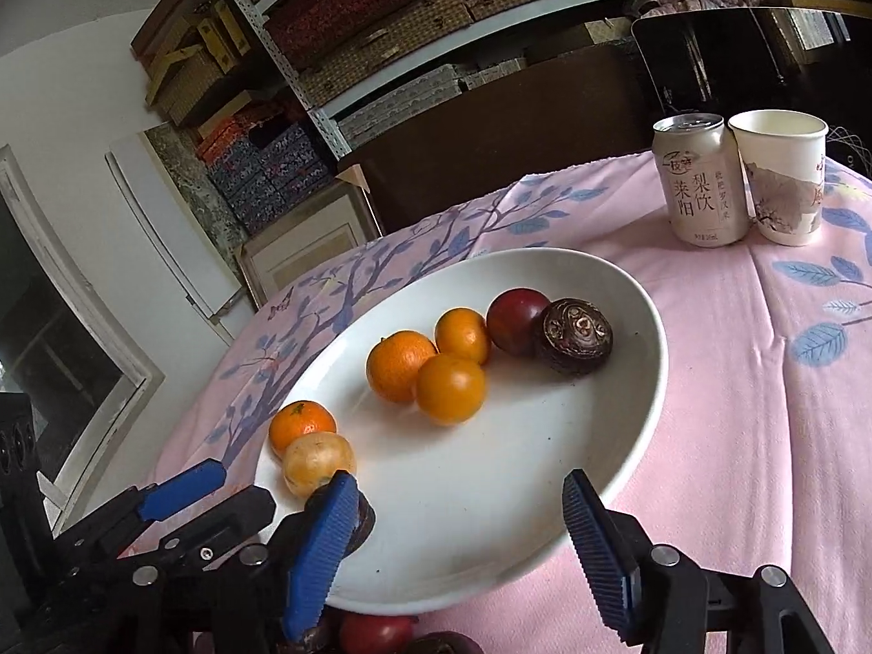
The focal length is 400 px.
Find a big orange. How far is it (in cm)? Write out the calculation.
Pixel: (396, 359)
Endpoints: (381, 396), (413, 330)
Size in pixels = sqrt((413 - 381)^2 + (396 - 330)^2) = 73 px
Physical size ≈ 4.4 cm
Distance from the camera = focal length * physical size / size in pixels = 400 * 4.4 / 73 = 24.1 cm
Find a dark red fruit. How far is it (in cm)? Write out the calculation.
Pixel: (515, 313)
Endpoints: (505, 350), (524, 288)
Size in pixels = sqrt((524 - 505)^2 + (350 - 288)^2) = 65 px
Physical size ≈ 3.7 cm
Distance from the camera = focal length * physical size / size in pixels = 400 * 3.7 / 65 = 22.8 cm
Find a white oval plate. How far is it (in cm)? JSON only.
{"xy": [464, 499], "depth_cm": 18.5}
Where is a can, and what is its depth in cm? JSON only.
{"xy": [694, 147], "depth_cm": 19.1}
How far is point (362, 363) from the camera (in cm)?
30.5
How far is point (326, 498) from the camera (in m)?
0.098
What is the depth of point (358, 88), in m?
0.900
